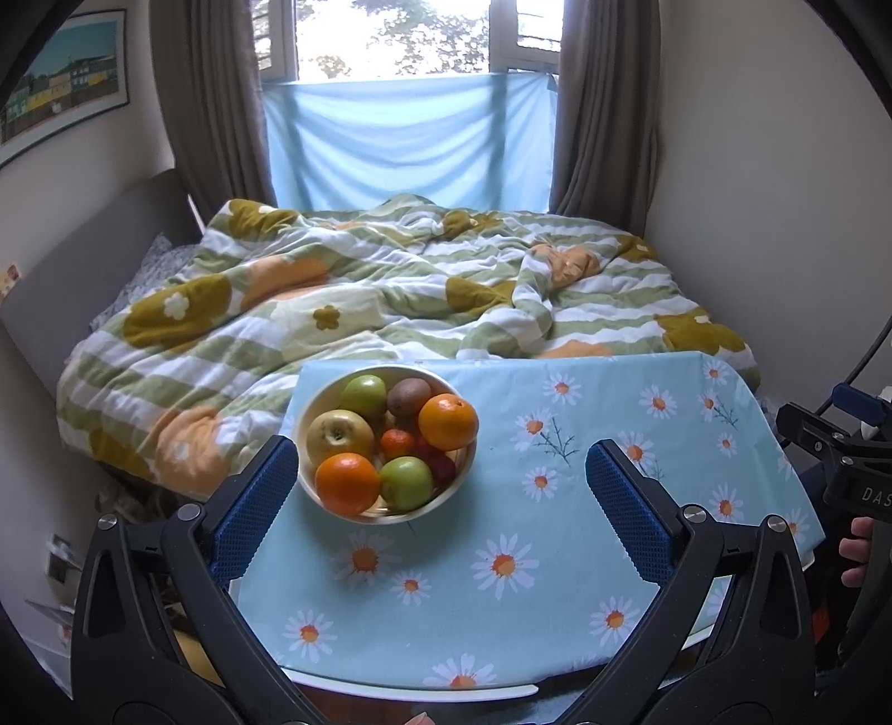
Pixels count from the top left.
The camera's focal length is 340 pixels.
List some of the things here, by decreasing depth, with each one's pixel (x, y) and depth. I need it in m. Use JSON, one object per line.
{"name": "brown curtain", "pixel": [606, 148], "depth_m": 1.194}
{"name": "striped green duvet", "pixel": [180, 388], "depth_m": 0.620}
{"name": "green apple", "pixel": [365, 395], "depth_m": 0.366}
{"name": "brown kiwi", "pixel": [406, 399], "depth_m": 0.361}
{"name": "orange fruit", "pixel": [394, 443], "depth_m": 0.339}
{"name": "orange fruit", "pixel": [447, 422], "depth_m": 0.317}
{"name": "green apple", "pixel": [330, 433], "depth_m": 0.314}
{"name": "green apple", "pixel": [407, 482], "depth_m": 0.289}
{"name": "orange fruit", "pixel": [347, 484], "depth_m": 0.266}

